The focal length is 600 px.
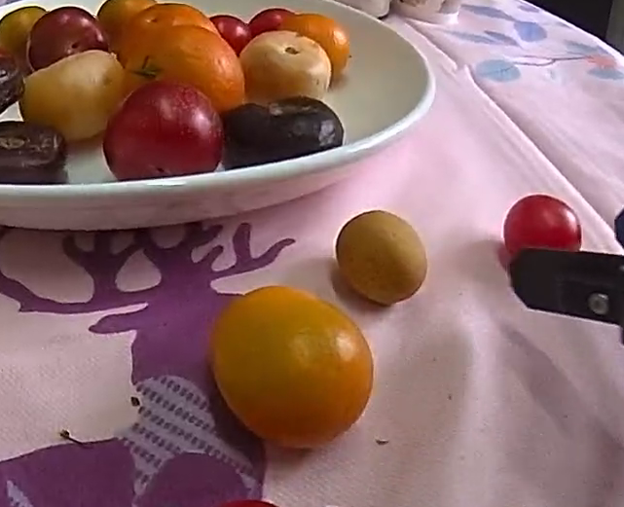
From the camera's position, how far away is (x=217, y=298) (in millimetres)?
174

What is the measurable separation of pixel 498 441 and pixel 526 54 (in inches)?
13.02

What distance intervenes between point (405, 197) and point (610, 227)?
95 millimetres

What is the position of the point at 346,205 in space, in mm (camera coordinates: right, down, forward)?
(12, -18, 219)

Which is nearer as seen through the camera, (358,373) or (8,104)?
(358,373)

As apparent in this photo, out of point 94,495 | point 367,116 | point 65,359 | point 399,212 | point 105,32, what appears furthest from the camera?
point 105,32

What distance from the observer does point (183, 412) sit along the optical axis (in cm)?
14.3

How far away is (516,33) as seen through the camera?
43.2 centimetres

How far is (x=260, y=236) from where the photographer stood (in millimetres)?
198

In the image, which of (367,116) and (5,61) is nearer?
(5,61)

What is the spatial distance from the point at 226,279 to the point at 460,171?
12.6cm

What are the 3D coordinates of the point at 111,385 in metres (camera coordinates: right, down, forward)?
(-0.052, 0.033, 0.146)

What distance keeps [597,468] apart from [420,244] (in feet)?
0.273

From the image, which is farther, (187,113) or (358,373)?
(187,113)

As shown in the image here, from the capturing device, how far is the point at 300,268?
18.8 centimetres

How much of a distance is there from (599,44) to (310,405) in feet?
1.467

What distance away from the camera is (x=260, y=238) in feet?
0.647

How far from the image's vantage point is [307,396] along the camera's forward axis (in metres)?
0.124

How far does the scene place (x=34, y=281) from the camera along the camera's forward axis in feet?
0.565

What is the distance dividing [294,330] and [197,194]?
5.3 centimetres

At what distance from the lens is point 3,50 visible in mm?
250

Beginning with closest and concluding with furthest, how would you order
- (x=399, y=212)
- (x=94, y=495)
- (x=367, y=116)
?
(x=94, y=495) → (x=399, y=212) → (x=367, y=116)

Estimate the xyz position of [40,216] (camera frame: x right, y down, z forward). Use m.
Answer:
(-0.077, -0.013, 0.160)
